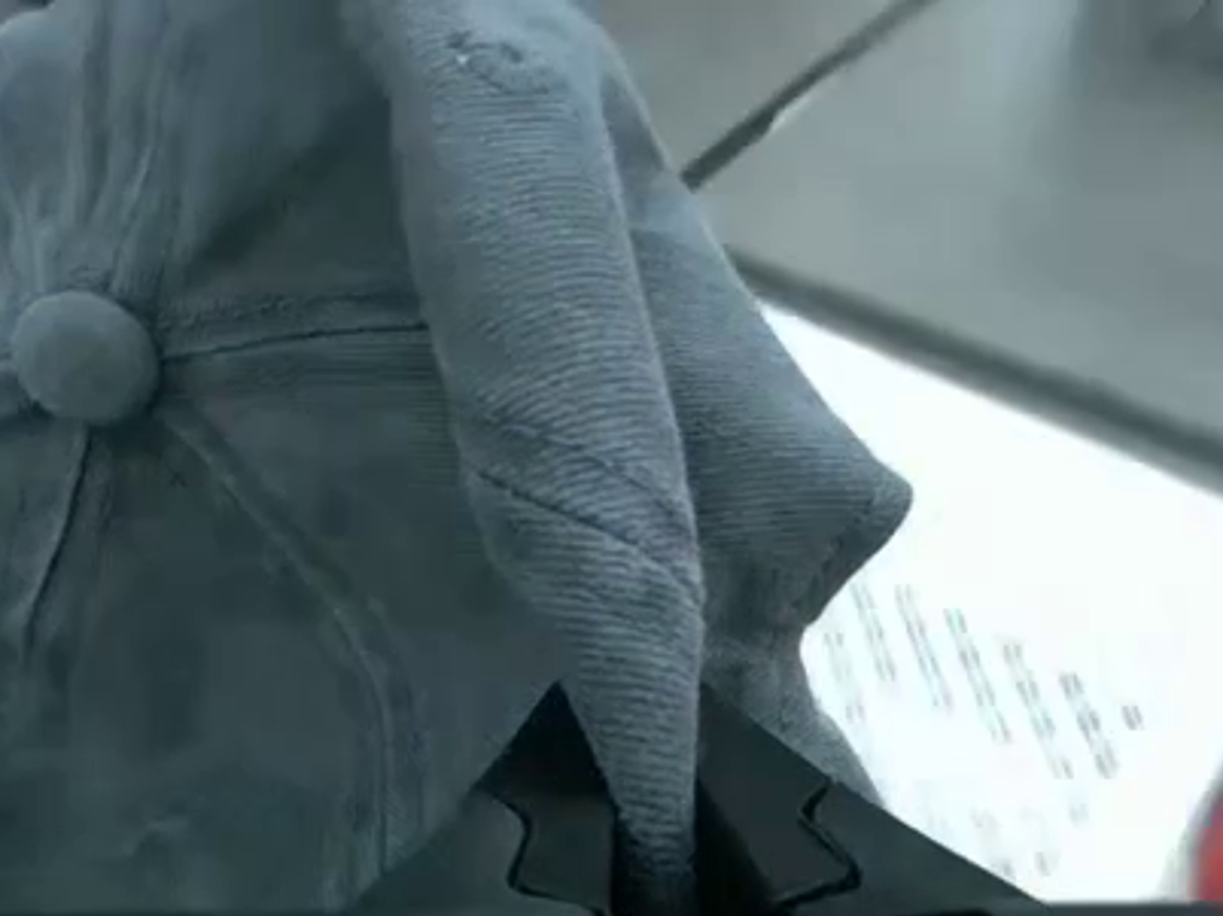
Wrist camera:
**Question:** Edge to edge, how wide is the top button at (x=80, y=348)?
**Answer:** Maybe 2.1 centimeters.

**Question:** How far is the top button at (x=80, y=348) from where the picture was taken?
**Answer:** It's roughly 13.4 centimeters from the lens.

